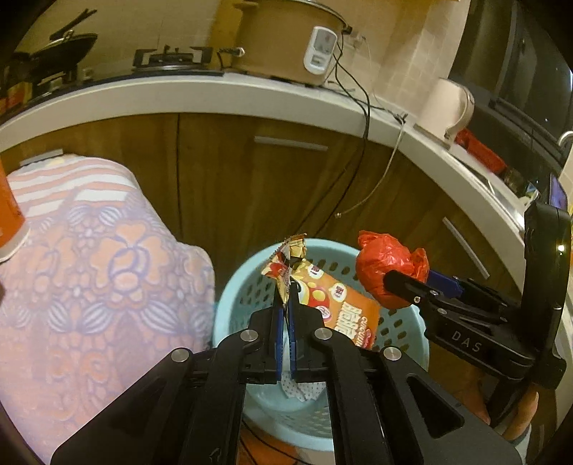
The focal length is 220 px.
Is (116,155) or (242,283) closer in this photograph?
(242,283)

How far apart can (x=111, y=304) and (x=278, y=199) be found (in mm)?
389

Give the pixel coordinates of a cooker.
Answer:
(290,39)

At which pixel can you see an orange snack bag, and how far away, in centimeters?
(340,303), 15.5 centimeters

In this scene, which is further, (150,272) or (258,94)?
(258,94)

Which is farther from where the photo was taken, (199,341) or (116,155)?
(116,155)

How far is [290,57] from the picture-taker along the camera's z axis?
0.369 m

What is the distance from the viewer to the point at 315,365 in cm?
6.7

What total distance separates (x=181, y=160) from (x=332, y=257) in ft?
0.982

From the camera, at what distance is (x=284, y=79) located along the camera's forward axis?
1.362 ft

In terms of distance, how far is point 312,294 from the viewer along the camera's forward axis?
156 millimetres

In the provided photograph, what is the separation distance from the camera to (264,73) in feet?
1.310

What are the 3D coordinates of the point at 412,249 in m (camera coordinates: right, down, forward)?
(0.279, 0.026, 0.432)

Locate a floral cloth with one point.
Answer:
[92, 268]

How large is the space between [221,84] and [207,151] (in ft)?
0.396

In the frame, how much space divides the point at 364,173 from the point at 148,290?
1.567ft

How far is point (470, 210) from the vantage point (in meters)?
0.281

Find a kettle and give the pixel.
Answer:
(448, 107)

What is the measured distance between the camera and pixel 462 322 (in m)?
0.089

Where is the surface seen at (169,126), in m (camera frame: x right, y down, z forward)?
(-0.185, -0.176, 0.282)

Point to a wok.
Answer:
[68,44]

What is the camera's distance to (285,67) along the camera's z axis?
15.26 inches
